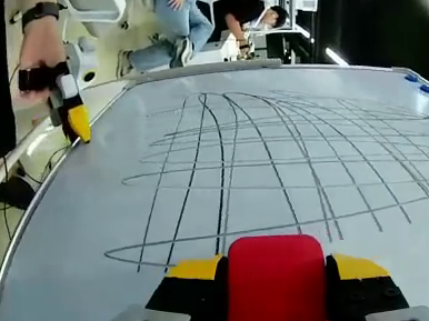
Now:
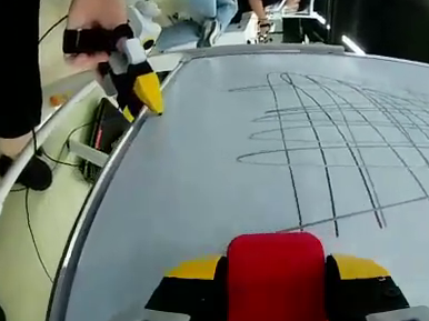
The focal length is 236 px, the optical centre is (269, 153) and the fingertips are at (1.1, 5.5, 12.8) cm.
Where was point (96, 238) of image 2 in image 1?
[28, 255]
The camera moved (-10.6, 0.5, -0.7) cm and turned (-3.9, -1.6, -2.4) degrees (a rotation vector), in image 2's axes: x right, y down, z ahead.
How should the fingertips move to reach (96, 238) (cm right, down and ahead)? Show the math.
Same point in image 1: (28, 255)
Lens distortion: too large to triangulate
Depth by eye ≈ 13.4 cm
Right of the camera ≈ -13.2 cm
Down from the camera ≈ 6.4 cm
Offset = (right, down, depth) − fingertips = (-13.2, 6.4, 13.4) − (1.1, 5.5, 12.8) = (-14.3, 0.9, 0.6) cm
Between the fingers? no
